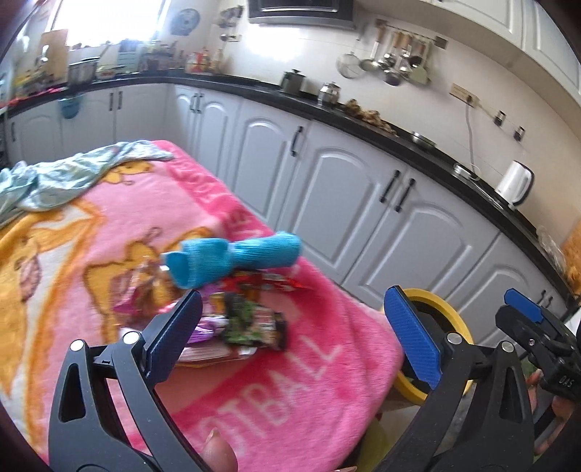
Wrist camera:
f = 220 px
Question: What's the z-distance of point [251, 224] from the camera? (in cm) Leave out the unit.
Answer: 38.0

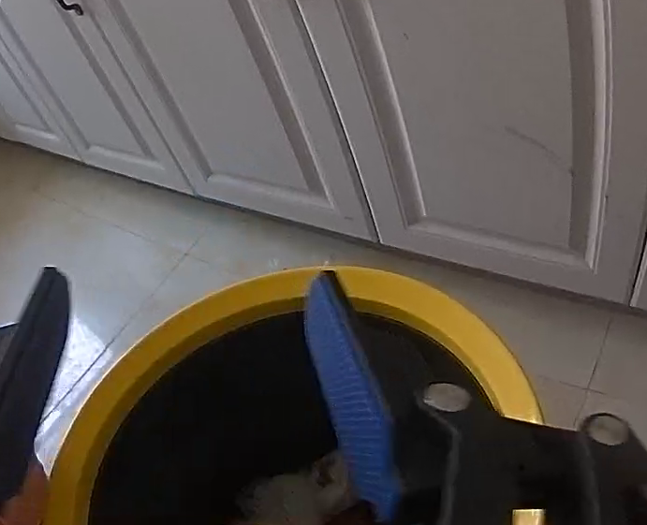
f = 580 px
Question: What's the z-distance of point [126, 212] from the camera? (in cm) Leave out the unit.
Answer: 128.7

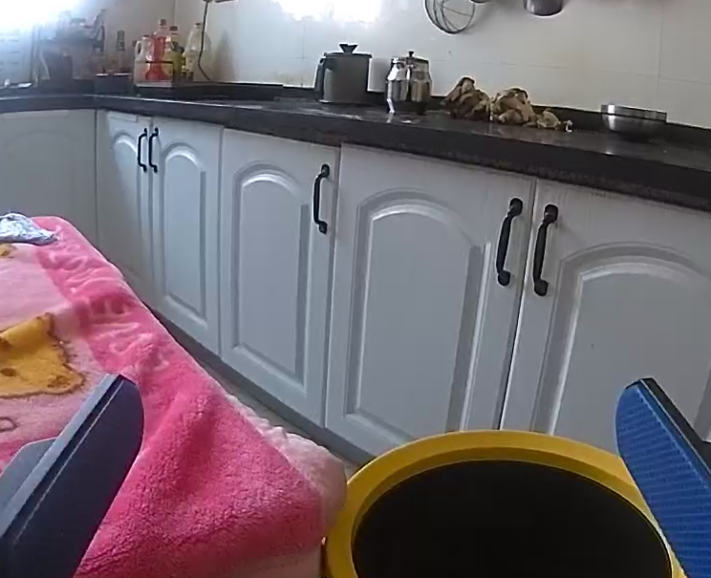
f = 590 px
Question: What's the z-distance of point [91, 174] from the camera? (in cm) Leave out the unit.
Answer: 189.4

